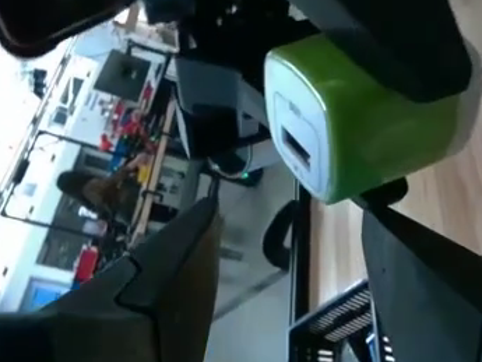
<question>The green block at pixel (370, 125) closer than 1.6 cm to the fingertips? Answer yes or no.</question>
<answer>no</answer>
